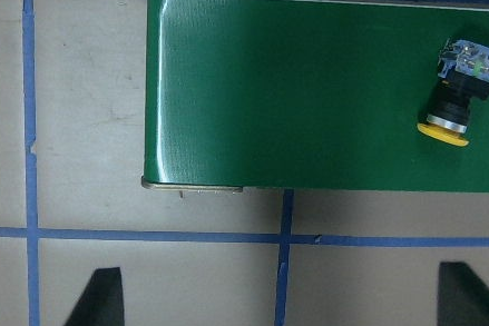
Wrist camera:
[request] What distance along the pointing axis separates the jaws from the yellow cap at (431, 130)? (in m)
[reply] 0.240 meters or so.
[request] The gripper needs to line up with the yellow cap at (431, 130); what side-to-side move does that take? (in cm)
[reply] Should be 13.6 centimeters right.
